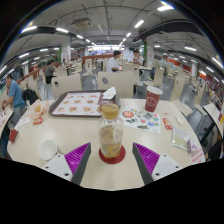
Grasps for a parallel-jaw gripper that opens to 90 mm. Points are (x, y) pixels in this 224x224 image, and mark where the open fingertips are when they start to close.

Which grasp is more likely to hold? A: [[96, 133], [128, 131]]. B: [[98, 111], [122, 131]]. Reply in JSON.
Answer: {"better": "B", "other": "misses"}

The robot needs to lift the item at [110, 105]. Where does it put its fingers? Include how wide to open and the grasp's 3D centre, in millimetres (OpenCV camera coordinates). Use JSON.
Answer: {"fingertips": [[97, 121], [124, 121]], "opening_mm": 55, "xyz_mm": [-3, 20, 173]}

